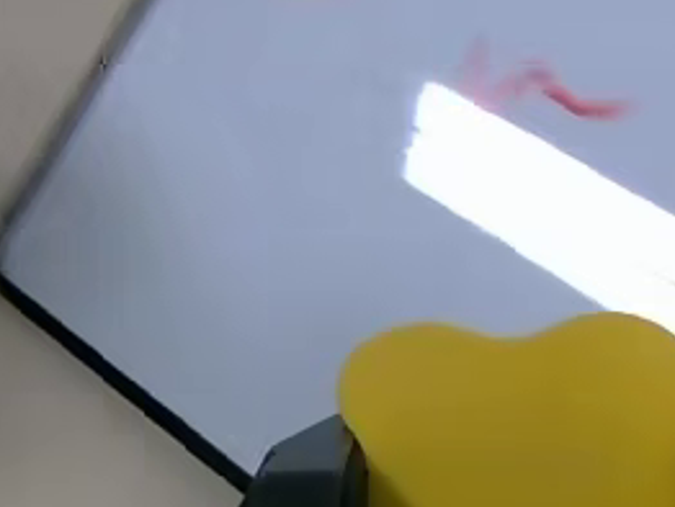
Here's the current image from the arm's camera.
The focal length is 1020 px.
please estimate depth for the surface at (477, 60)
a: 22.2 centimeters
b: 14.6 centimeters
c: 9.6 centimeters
a

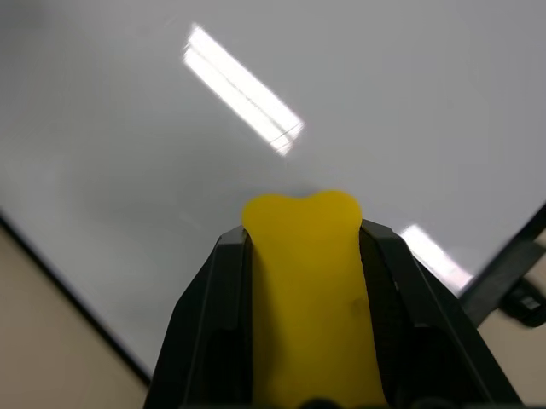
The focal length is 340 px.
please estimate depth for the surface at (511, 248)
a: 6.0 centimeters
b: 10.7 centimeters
b

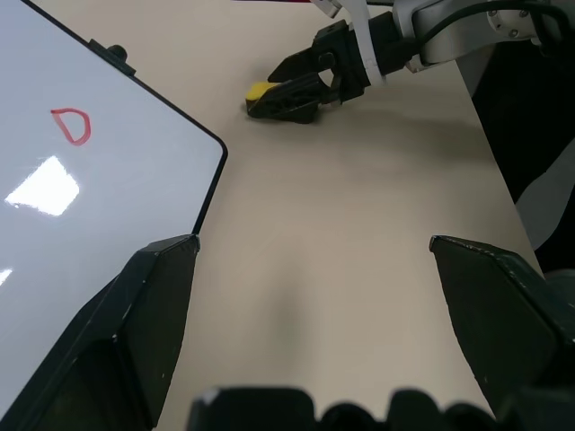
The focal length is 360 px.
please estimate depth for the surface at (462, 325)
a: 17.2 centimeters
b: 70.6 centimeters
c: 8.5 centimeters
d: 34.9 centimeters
c

